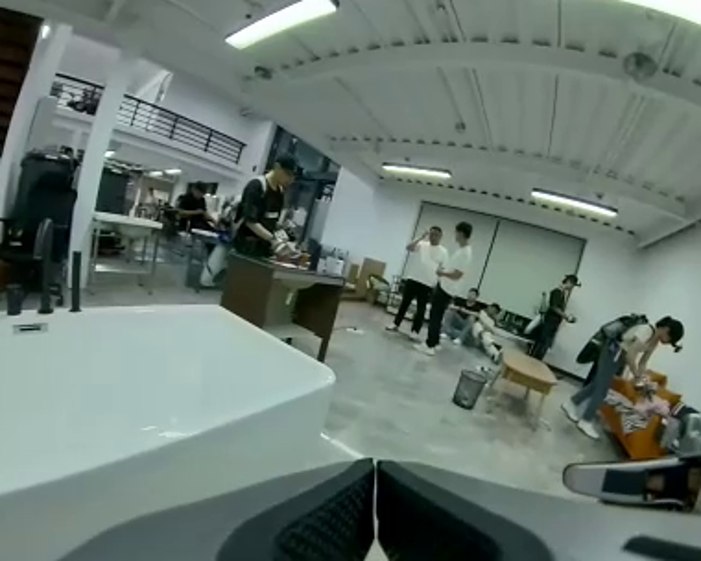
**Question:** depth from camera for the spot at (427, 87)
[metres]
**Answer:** about 2.744 m

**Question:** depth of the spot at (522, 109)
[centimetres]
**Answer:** about 245.0 cm

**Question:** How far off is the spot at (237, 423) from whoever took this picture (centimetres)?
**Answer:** about 49.9 cm

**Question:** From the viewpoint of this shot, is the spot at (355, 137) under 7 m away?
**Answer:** yep

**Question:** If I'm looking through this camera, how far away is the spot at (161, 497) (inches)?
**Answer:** about 14.4 in

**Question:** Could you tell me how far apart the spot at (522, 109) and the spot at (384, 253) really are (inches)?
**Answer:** about 142.0 in

